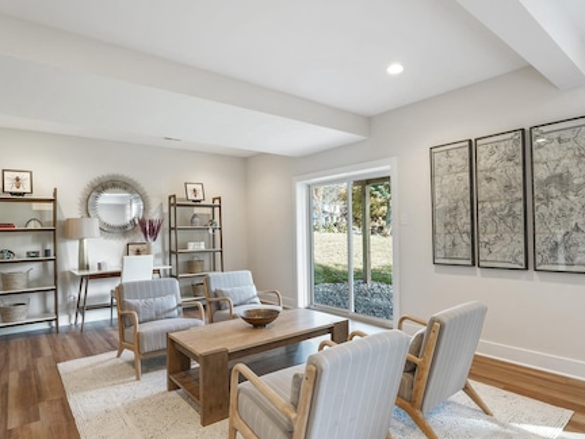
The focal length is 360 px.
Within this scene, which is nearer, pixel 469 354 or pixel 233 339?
pixel 469 354

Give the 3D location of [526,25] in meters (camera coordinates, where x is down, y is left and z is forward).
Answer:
(-1.13, -1.37, 2.05)

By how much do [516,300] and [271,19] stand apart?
3145 mm

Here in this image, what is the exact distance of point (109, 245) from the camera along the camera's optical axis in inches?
222

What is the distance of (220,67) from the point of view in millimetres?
3182

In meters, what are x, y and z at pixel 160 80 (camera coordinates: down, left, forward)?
(-1.12, 1.06, 3.01)

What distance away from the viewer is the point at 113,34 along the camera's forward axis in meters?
2.69

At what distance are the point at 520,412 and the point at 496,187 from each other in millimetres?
1925

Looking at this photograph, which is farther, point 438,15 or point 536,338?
point 536,338

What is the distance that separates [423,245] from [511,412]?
1896 mm

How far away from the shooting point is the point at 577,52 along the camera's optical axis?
2.57 metres

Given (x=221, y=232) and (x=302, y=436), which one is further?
(x=221, y=232)

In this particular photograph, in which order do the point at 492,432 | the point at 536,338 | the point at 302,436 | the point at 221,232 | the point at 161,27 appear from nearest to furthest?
the point at 302,436
the point at 492,432
the point at 161,27
the point at 536,338
the point at 221,232

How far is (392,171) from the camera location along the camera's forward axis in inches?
168

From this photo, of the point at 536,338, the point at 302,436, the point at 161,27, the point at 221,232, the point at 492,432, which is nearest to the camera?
the point at 302,436

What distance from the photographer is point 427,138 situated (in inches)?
154

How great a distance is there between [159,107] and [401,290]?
3224 mm

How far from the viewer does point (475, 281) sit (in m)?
3.49

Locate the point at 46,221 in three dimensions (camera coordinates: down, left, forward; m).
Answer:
(0.04, 3.40, 5.21)

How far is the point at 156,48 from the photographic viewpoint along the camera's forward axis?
9.42 ft

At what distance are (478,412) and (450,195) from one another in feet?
6.80

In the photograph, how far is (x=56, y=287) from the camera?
4771 millimetres

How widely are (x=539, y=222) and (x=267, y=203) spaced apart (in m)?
4.35
